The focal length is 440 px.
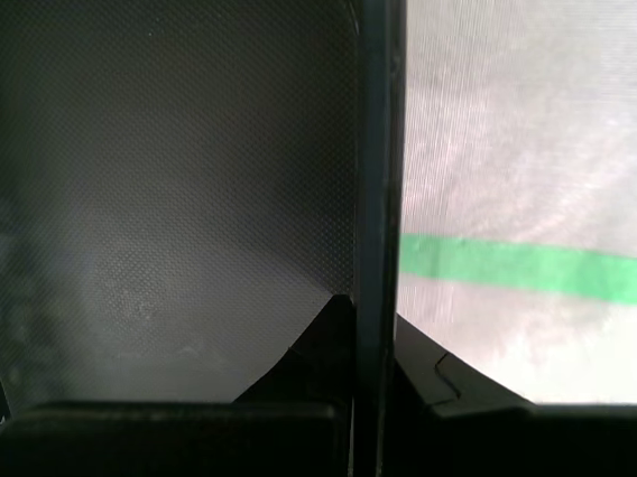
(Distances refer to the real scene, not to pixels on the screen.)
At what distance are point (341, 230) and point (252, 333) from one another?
0.051m

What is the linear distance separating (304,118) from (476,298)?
0.109 m

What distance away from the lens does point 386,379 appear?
0.072 metres

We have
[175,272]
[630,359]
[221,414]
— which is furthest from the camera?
[630,359]

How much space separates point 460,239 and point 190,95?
0.117 m

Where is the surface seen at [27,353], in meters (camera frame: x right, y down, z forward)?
(-0.122, 0.048, 0.179)

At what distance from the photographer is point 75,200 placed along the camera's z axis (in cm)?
15.5

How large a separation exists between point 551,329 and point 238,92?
0.511 ft

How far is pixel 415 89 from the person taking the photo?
0.167 m

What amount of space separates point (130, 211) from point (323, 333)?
0.101 metres

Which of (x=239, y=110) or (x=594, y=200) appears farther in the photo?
(x=594, y=200)

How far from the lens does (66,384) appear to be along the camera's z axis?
18.1 cm

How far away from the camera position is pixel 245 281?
5.91 inches

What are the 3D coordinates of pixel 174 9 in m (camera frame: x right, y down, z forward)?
(-0.043, -0.069, 0.127)

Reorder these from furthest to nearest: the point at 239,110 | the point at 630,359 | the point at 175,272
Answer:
1. the point at 630,359
2. the point at 175,272
3. the point at 239,110

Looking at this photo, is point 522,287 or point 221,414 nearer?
point 221,414

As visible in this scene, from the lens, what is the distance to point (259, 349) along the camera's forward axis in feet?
0.515

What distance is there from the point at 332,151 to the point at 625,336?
144mm

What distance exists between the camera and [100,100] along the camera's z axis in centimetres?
14.2

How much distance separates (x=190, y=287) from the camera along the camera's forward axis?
0.156 metres

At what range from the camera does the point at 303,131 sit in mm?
131

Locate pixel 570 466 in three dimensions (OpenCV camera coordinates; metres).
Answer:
(0.021, 0.019, 0.035)
